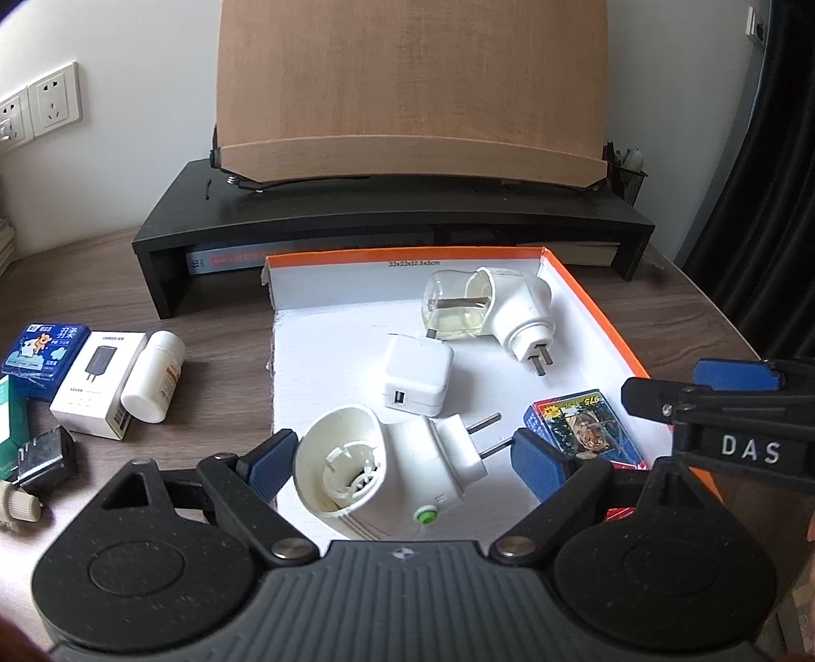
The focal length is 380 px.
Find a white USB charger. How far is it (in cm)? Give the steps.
Position in the image: (415, 380)
Edges: (406, 411), (423, 338)
Size in the image = sqrt((423 - 406)^2 + (411 - 338)^2) = 75 px
True size: about 4.6 cm
Distance = focal length * true size / size in the image = 380 * 4.6 / 75 = 23.3 cm
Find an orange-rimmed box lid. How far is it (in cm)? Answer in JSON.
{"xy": [606, 326], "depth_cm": 23.6}
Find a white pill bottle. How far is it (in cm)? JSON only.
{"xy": [153, 377], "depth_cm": 19.5}
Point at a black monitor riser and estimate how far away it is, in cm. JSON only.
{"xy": [392, 219], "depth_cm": 26.9}
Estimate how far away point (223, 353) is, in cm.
25.2
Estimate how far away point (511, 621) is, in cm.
4.2
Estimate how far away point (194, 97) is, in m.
0.311
